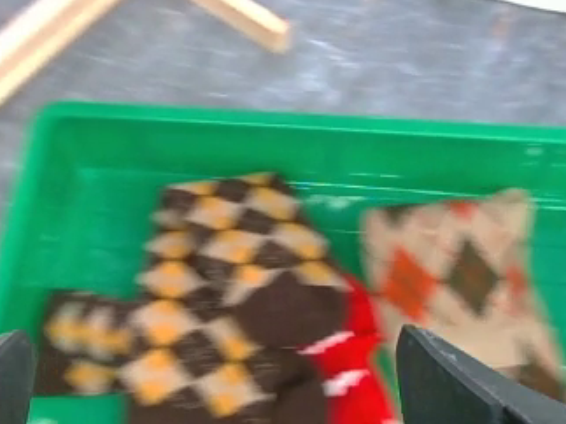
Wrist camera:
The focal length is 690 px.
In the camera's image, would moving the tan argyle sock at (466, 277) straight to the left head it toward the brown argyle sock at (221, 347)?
yes
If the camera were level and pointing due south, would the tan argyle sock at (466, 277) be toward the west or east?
west
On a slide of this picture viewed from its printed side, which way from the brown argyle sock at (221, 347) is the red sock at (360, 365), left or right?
right
